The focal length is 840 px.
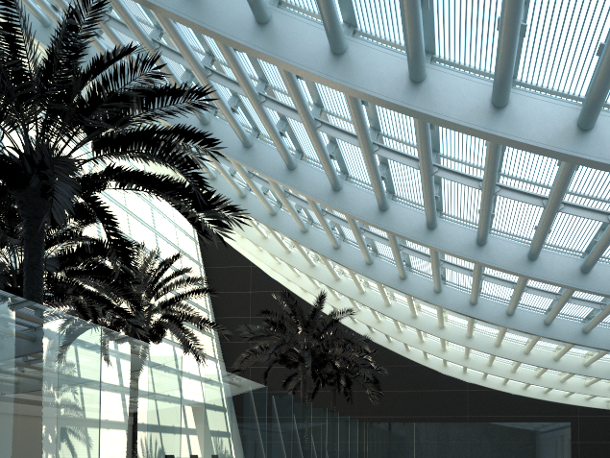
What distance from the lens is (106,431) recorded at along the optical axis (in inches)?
375

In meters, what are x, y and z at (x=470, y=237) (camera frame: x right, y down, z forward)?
(3.00, 0.15, 15.36)

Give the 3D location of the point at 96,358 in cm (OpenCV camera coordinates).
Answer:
(-234, 145, 947)

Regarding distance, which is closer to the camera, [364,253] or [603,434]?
[364,253]

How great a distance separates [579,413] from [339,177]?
2623cm

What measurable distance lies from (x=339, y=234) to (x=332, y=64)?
12.4m

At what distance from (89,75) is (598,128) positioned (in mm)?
6429

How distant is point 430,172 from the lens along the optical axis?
41.4ft

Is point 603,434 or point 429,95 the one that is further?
point 603,434

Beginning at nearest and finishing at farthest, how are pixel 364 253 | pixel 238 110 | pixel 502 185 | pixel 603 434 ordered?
pixel 502 185 → pixel 238 110 → pixel 364 253 → pixel 603 434

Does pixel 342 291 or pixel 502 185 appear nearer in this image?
pixel 502 185

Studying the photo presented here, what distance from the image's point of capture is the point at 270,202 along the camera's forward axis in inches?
864

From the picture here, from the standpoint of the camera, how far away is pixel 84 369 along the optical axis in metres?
9.12

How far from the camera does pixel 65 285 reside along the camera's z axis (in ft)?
58.2

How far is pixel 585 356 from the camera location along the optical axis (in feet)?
85.7

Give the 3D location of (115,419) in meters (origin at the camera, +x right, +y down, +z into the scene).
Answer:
(-2.25, 2.23, 9.83)

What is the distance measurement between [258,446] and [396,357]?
23.6 metres

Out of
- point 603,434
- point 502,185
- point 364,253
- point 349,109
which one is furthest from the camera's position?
point 603,434

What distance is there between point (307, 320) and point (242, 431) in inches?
507

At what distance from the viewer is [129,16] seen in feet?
43.0

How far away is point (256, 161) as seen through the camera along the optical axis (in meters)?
16.4

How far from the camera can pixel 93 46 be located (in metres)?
17.6

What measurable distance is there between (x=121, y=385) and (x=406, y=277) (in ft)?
40.7
